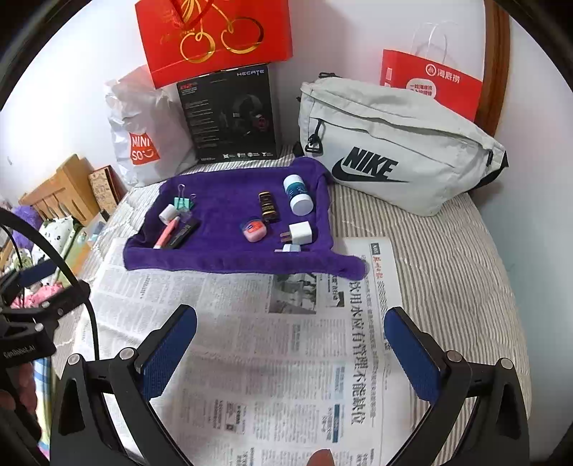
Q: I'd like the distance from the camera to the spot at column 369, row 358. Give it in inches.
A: ~8.6 in.
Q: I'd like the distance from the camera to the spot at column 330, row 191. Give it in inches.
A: ~16.3 in.
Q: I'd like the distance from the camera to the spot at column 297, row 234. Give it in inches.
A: ~12.2 in.
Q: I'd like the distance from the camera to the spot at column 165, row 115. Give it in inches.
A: ~14.8 in.
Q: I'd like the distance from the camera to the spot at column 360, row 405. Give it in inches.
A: ~7.4 in.
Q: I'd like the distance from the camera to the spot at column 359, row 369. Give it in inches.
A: ~8.4 in.
